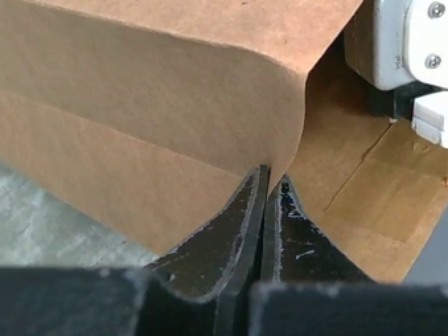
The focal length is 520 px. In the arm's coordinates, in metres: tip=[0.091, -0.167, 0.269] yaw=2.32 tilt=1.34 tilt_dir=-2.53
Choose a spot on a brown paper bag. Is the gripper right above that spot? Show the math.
Brown paper bag: pixel (115, 20)
Spot straight below the gripper: (90, 276)
Gap right in the picture ≈ -0.051 m (measured parallel to the ground, though from here the point appears right of the landing spot)
Gap up in the picture ≈ 0.034 m
Picture right, in the arm's axes = (cos(yaw), sin(yaw)) = (cos(2.32), sin(2.32)) = (-0.681, 0.732)
Picture up, in the arm's axes = (-sin(yaw), cos(yaw)) = (-0.732, -0.681)
Move = gap right × picture right + gap up × picture up = -0.051 × (-0.681, 0.732) + 0.034 × (-0.732, -0.681) = (0.010, -0.060) m
Target = tip + move = (0.091, -0.167) + (0.010, -0.060) = (0.101, -0.227) m
Distance to move = √(0.010² + (-0.060)²) = 0.061 m
Lined up (within 0.02 m)? 0.061 ≥ 0.02, so no
